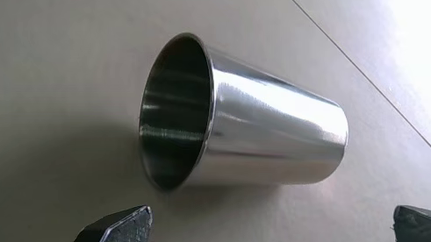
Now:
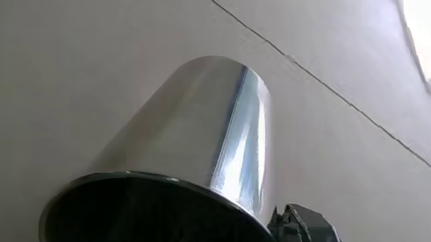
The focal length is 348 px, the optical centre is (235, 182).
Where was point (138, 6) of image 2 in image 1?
out of view
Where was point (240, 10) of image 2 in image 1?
[310, 16]
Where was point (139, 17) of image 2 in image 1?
[234, 9]
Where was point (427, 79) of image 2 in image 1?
out of view
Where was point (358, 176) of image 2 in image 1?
[401, 171]
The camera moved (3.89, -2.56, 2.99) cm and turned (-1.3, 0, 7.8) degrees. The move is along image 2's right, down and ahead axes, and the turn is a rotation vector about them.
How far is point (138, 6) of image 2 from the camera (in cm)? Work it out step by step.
Match in image 1: out of view, so can't triangulate
Depth ≈ 20.3 cm
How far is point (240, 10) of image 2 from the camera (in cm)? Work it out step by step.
Match in image 1: (310, 16)
Lens distortion: small
With the camera's turn undone = (310, 16) rotated by (1.3, 0, -7.8) degrees = (287, -3)
Disparity in x = 287 − 240 = 47 px
Pixels from centre = 287 − 235 = 52 px
Depth = (focal length × move right − pixels from centre × move ahead) / disparity = (348 × 3.89 − 52 × 2.99) / 47 = (1353.72 − 155.48) / 47 = 1198.24 / 47 = 25.5 cm
